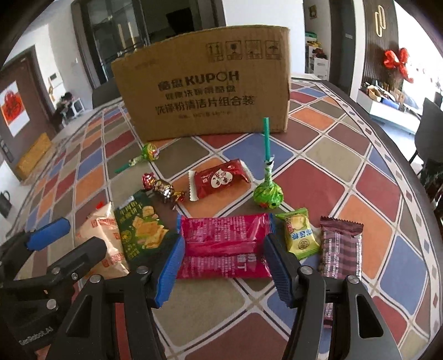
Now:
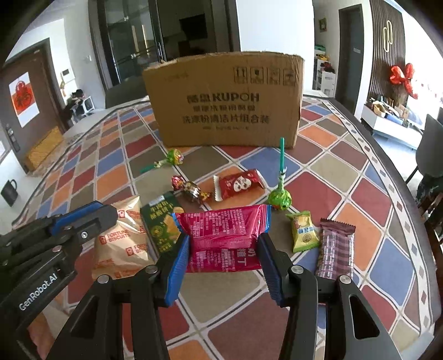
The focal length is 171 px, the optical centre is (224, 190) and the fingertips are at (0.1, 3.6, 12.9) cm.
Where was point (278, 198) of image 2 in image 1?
[265, 195]
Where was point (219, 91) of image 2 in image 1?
[192, 74]
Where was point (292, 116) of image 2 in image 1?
[280, 94]
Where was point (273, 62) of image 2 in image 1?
[252, 34]
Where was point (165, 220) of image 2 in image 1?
[134, 223]
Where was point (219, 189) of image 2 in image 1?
[195, 186]
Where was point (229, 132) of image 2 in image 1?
[209, 119]
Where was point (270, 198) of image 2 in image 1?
[256, 195]
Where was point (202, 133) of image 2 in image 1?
[179, 122]
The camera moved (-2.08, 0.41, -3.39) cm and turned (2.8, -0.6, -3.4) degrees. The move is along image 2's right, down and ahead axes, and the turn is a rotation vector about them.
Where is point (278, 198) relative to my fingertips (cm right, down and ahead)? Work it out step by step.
Match in image 1: (265, 195)
Lens distortion: small
Without the rotation = (265, 195) rotated by (-2.8, 0.6, 3.4) degrees = (266, 206)
Parallax in x = 266 - 278 = -12 px
Pixels from centre = 266 - 224 = 42 px
Depth = (focal length · move right - pixels from centre · move ahead) / parallax = (171 · (-2.08) - 42 · (-3.39)) / (-12) = (-355.68 - (-142.38)) / (-12) = -213.3 / (-12) = 17.8 cm
Right of the camera ≈ 5.8 cm
Down from the camera ≈ 0.9 cm
Offset = (right, down, depth) - fingertips = (5.8, 0.9, 17.8) - (0.1, 3.6, 12.9) = (5.7, -2.7, 4.9) cm
Is that point where the fingertips would close? no
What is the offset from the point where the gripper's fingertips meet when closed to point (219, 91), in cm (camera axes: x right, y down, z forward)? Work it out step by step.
Match in image 1: (192, 74)
Lens distortion: too large to triangulate
Estimated depth ≈ 20.4 cm
Right of the camera ≈ -0.6 cm
Down from the camera ≈ -13.4 cm
Offset = (right, down, depth) - fingertips = (-0.6, -13.4, 20.4) - (0.1, 3.6, 12.9) = (-0.7, -17.0, 7.5) cm
Is that point where the fingertips would close? no
